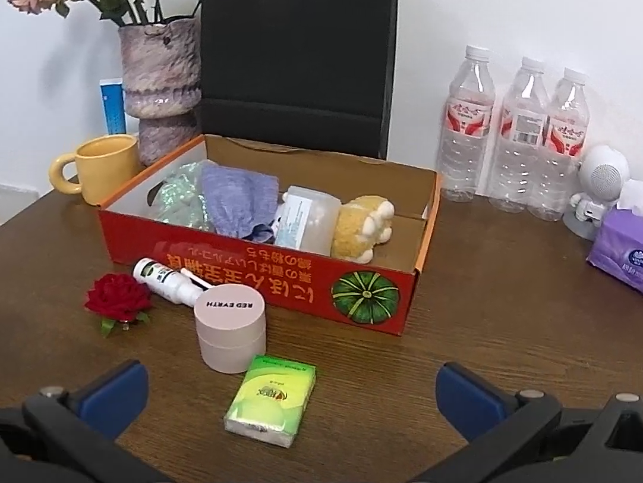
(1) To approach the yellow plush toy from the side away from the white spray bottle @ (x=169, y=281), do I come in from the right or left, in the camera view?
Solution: right
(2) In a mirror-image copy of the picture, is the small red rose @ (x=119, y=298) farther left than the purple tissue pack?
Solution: no
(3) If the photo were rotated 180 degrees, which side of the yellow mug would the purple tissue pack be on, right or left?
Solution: left
